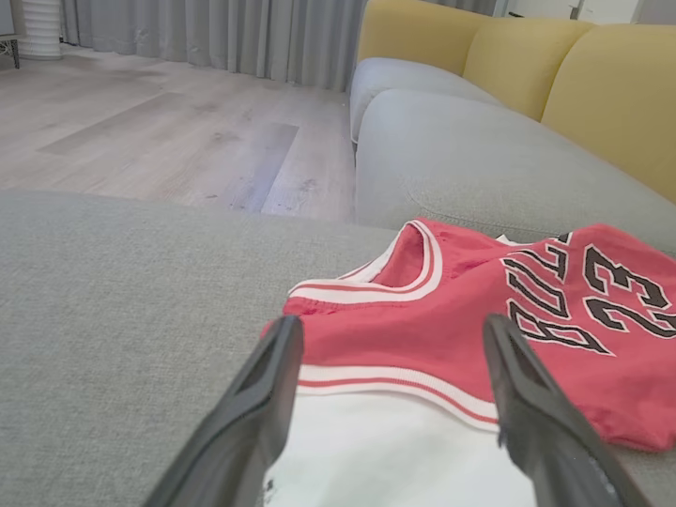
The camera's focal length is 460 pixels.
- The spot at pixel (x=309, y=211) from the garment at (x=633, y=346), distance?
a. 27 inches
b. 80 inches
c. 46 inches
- c. 46 inches
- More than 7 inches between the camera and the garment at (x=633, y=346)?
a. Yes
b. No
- a. Yes
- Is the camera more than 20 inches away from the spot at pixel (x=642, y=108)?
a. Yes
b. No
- a. Yes
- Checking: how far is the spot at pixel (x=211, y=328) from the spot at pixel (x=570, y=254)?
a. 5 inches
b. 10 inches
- b. 10 inches
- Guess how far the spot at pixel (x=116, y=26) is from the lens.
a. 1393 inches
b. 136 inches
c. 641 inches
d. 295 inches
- b. 136 inches
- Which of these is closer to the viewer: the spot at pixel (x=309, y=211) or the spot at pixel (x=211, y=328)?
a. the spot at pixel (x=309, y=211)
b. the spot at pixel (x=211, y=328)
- b. the spot at pixel (x=211, y=328)
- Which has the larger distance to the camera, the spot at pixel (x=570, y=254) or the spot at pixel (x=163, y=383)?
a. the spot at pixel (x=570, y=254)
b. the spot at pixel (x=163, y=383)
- a. the spot at pixel (x=570, y=254)
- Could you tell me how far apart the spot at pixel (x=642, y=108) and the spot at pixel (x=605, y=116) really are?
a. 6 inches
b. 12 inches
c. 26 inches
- a. 6 inches
